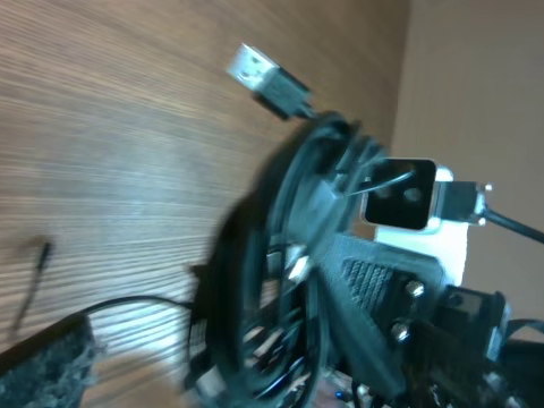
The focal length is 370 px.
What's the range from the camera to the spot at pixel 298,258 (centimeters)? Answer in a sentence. From where the picture was taken, the spot at pixel 298,258 is about 13.3 cm away.
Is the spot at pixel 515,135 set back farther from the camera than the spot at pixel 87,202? Yes
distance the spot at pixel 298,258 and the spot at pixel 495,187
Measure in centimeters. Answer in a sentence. The segment joining the spot at pixel 298,258 and the spot at pixel 495,187 has a length of 72.5 cm.
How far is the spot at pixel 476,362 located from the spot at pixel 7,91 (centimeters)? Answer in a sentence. From the spot at pixel 476,362 to the spot at pixel 7,91 it is 27.8 cm.
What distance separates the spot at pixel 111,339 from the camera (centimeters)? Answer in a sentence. The spot at pixel 111,339 lies at roughly 31.5 cm from the camera.
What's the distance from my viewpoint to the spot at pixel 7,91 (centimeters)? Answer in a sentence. Measured from the camera, the spot at pixel 7,91 is 22.5 cm away.
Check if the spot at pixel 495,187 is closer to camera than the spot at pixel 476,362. No
